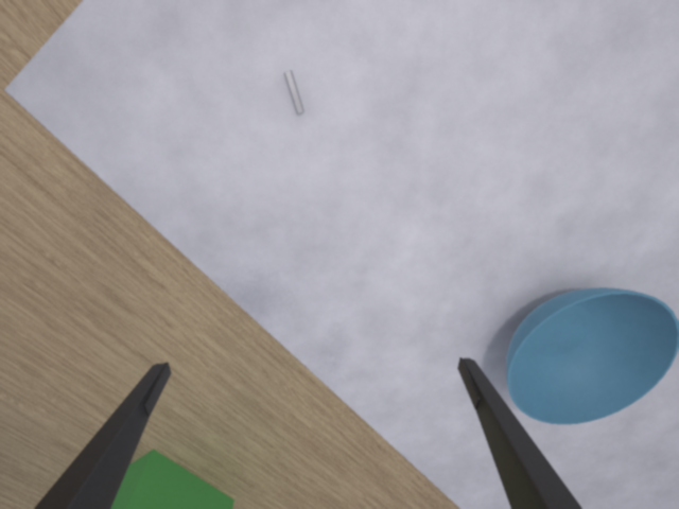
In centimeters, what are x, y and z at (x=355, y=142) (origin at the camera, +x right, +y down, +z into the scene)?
(1.6, -10.6, 33.9)

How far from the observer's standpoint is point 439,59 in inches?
12.31

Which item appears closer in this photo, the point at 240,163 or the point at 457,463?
the point at 240,163

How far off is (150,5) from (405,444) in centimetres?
58.8

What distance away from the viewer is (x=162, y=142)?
0.329 m

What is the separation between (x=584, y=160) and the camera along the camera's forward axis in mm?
358

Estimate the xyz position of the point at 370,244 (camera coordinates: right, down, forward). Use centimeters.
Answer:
(3.4, -1.1, 38.4)

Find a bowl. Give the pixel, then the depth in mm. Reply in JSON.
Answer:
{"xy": [590, 354], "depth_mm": 455}

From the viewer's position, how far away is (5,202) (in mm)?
967

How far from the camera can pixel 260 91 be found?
1.036 feet

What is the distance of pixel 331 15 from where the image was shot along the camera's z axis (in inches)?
11.59

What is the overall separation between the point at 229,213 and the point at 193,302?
34.18 inches

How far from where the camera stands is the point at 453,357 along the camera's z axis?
0.459 m

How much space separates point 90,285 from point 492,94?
47.13 inches

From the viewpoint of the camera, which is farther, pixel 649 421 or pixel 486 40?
pixel 649 421

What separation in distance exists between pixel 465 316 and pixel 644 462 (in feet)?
1.472

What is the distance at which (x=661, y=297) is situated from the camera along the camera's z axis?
43.6cm

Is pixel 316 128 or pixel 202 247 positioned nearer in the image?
pixel 316 128
